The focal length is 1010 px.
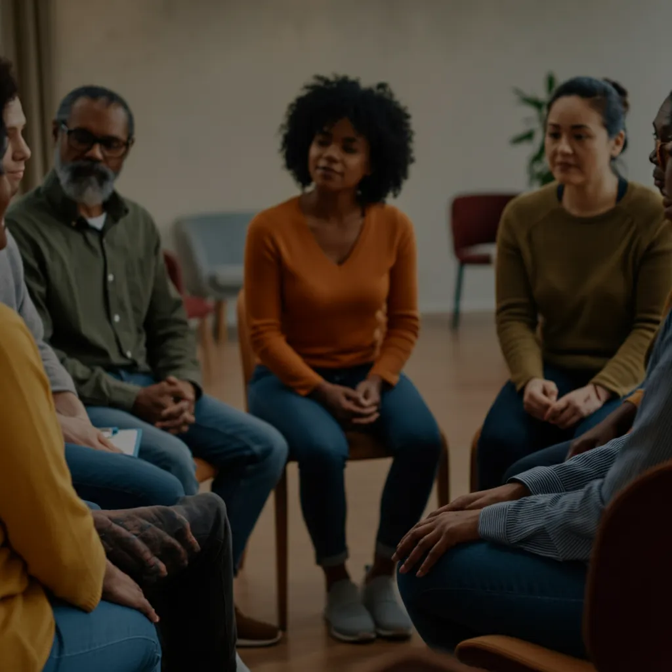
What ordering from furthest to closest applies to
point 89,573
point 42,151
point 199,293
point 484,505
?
point 199,293 > point 42,151 > point 484,505 > point 89,573

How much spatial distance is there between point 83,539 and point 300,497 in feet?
4.48

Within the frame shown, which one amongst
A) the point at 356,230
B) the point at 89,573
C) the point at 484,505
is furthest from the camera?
the point at 356,230

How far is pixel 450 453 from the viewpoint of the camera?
4297 mm

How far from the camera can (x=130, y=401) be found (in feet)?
8.72

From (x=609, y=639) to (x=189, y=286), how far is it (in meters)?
5.97

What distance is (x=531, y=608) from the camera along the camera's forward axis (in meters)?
1.54

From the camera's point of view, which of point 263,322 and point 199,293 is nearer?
point 263,322

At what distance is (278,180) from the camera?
760 centimetres

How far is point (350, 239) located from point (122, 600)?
1662 mm

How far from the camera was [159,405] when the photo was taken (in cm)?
266

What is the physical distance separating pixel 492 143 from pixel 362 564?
5.42 meters

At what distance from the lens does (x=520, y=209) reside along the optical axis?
2.94 metres

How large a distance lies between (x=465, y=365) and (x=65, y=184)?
3.83m

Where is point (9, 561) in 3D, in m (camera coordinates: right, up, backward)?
(-0.45, -0.31, -1.38)

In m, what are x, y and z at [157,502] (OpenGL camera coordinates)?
(-0.40, -0.37, -2.23)

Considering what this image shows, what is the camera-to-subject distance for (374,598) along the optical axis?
2.73m

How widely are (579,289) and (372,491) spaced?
1338 millimetres

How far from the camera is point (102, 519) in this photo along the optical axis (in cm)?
170

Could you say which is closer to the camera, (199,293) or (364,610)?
(364,610)

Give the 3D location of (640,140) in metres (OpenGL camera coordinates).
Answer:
(2.48, 1.60, -8.20)

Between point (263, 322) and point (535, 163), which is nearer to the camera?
point (263, 322)

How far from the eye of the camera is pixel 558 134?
9.27 feet
